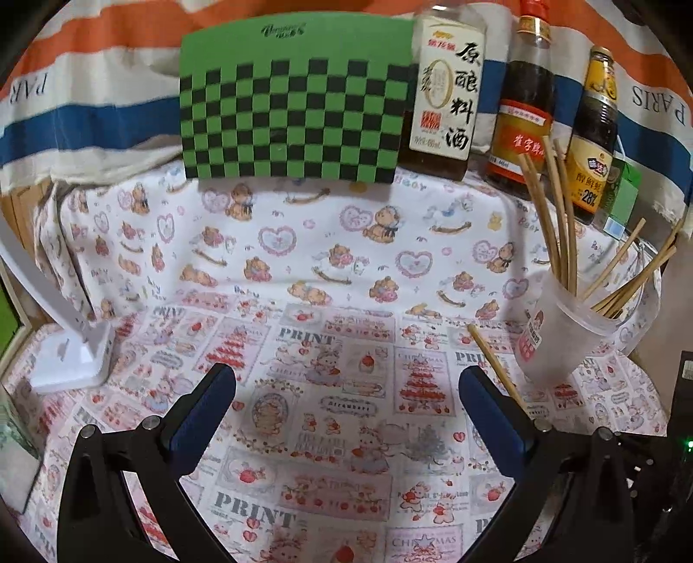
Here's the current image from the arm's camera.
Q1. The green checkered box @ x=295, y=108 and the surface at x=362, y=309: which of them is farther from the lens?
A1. That's the surface at x=362, y=309.

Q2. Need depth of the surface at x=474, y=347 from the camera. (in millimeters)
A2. 255 mm or so.

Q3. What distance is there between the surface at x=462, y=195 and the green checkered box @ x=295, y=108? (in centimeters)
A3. It's about 15.5 cm.

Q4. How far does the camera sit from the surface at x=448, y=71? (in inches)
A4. It's about 6.3 in away.

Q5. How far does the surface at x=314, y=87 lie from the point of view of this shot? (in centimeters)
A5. It's 14.1 cm away.

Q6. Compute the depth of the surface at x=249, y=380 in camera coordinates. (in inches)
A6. Roughly 8.0 in.

